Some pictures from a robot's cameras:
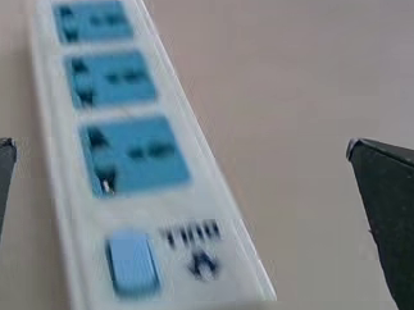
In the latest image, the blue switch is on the left.
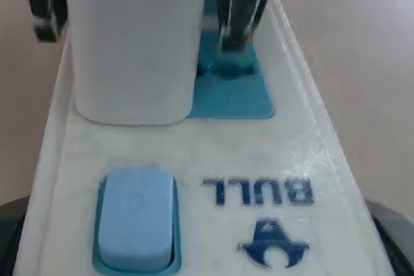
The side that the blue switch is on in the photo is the left.
